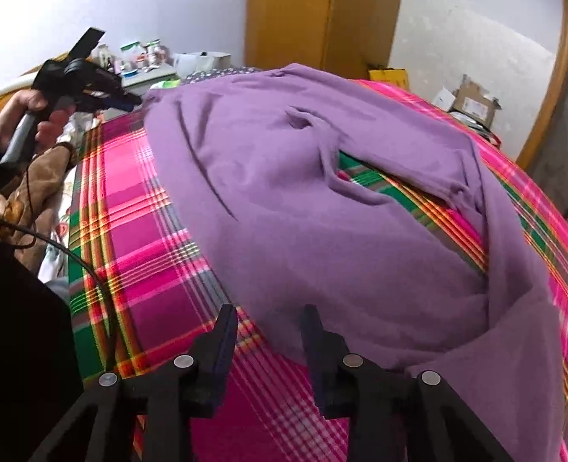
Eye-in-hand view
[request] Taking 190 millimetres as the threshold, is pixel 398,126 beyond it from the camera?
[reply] Yes.
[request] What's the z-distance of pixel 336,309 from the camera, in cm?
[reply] Estimated at 14.5 centimetres.
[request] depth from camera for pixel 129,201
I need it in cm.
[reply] 20.1 centimetres, roughly.
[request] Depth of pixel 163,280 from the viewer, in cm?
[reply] Depth: 15.4 centimetres.
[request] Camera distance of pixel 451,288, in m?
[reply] It's roughly 0.161 metres from the lens.
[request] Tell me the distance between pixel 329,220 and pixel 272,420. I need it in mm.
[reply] Roughly 139 millimetres in a straight line.
